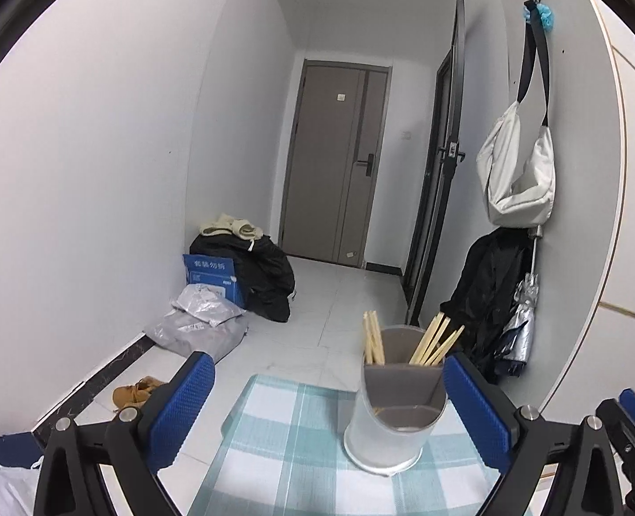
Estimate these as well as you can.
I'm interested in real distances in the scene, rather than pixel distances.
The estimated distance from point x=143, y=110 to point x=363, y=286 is 189 centimetres.
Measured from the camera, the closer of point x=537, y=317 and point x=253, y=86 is point x=537, y=317.
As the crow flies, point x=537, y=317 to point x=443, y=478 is 40 centimetres.
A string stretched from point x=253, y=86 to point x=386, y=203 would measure 151 centimetres.
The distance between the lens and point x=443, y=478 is 25 centimetres.
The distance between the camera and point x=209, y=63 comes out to 103 centimetres.
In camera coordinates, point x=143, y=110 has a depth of 76 centimetres.
